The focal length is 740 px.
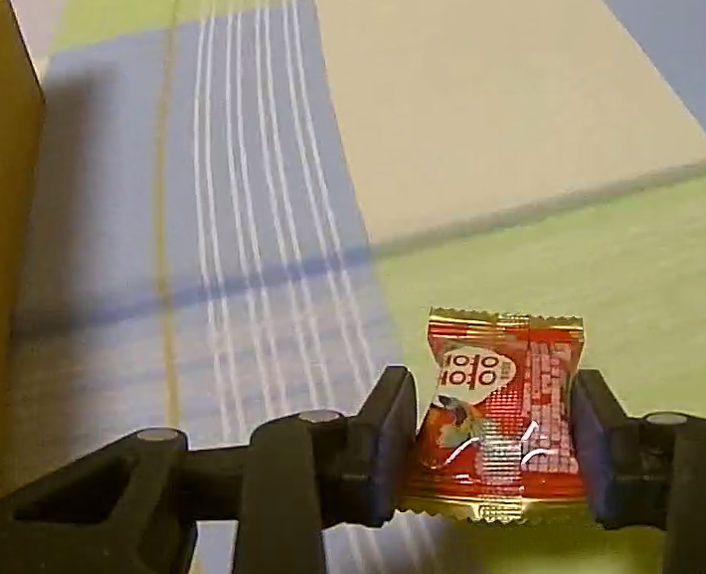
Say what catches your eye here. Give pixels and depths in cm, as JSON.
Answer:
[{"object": "red snack packet", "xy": [500, 416], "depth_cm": 15.1}, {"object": "checked tablecloth", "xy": [515, 53], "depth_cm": 32.2}]

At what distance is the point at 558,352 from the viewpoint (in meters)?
0.160

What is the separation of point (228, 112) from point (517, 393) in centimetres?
20.8

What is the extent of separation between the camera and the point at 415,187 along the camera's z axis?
277mm

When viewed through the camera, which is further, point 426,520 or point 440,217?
point 440,217

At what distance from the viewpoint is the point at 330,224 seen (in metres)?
0.270

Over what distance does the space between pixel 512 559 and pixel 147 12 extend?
32.7cm

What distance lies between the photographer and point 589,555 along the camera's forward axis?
18.6cm

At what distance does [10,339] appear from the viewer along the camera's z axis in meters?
0.253

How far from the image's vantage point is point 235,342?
243mm

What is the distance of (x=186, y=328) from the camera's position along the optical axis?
0.249m

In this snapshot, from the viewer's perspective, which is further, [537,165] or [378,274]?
[537,165]

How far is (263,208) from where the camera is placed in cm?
27.8

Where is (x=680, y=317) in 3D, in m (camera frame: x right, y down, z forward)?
(0.107, 0.012, 0.229)

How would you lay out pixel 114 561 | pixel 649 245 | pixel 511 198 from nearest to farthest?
pixel 114 561, pixel 649 245, pixel 511 198

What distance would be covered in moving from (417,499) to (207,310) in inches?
5.08

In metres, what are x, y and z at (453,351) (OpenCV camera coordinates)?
(0.022, 0.014, 0.165)

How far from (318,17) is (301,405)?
0.693 ft
